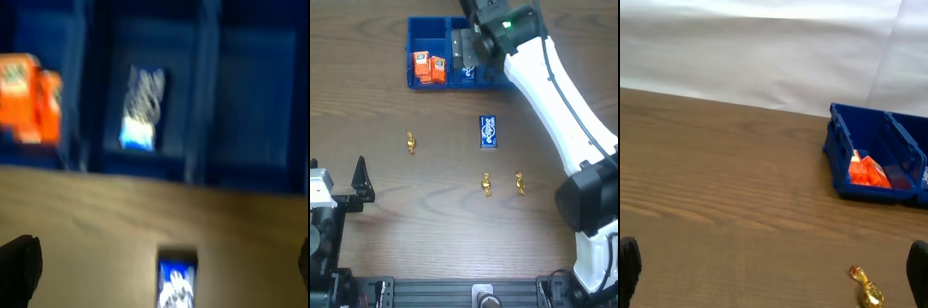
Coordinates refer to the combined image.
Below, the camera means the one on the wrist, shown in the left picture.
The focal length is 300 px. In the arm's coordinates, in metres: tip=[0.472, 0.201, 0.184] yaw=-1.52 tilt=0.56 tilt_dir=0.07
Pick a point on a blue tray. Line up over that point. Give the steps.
Blue tray: pixel (267, 99)
Spot straight below the gripper: (177, 190)
Gap right in the picture: about 0.087 m
Gap up in the picture: about 0.092 m
Picture right, in the arm's axes = (cos(yaw), sin(yaw)) = (cos(-1.52), sin(-1.52)) = (0.051, -0.999)
Picture up, in the arm's axes = (-sin(yaw), cos(yaw)) = (0.999, 0.051)
Move = gap right * picture right + gap up * picture up = 0.087 * (0.051, -0.999) + 0.092 * (0.999, 0.051) = (0.096, -0.082) m
New position = tip + move = (0.472, 0.201) + (0.096, -0.082) = (0.568, 0.119) m
Distance to move = sqrt(0.096^2 + (-0.082)^2) = 0.126 m
Lined up before the move (within 0.02 m)? 0.126 >= 0.02, so no
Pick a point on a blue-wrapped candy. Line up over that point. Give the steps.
Blue-wrapped candy: pixel (141, 108)
Spot straight below the gripper: (177, 190)
Gap right in the picture: about -0.036 m
Gap up in the picture: about 0.077 m
Picture right, in the arm's axes = (cos(yaw), sin(yaw)) = (cos(-1.52), sin(-1.52)) = (0.051, -0.999)
Picture up, in the arm's axes = (-sin(yaw), cos(yaw)) = (0.999, 0.051)
Move = gap right * picture right + gap up * picture up = -0.036 * (0.051, -0.999) + 0.077 * (0.999, 0.051) = (0.075, 0.040) m
New position = tip + move = (0.472, 0.201) + (0.075, 0.040) = (0.547, 0.241) m
Distance to move = sqrt(0.075^2 + 0.040^2) = 0.085 m
Lined up before the move (within 0.02 m)? 0.085 >= 0.02, so no
